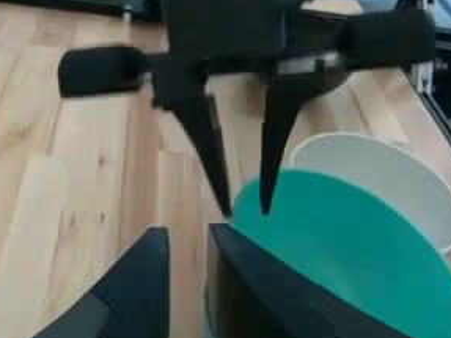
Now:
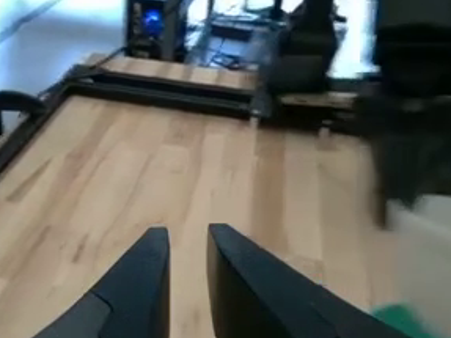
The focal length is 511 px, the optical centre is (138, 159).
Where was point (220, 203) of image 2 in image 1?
[93, 106]
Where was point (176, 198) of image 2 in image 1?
[47, 103]
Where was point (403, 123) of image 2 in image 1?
moved
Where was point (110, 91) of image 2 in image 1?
out of view
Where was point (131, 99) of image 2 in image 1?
out of view
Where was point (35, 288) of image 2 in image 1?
out of view
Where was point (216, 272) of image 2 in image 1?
on the gripper
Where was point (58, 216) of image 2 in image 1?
out of view
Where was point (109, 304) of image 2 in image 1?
on the gripper
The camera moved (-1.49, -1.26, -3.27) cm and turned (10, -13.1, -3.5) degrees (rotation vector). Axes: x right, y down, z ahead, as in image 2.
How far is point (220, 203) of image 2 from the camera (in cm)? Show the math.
Same point in image 1: (93, 106)
Lens distortion: small
With the camera's turn undone = (93, 106) rotated by (-10, 13.1, 3.5) degrees = (211, 197)
Disparity in x = 211 − 220 = -9 px, too small to triangulate
Estimated depth ≈ 63.3 cm
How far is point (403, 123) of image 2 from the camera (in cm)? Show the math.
Same point in image 1: it moved, so can't triangulate
Estimated depth ≈ 29.6 cm
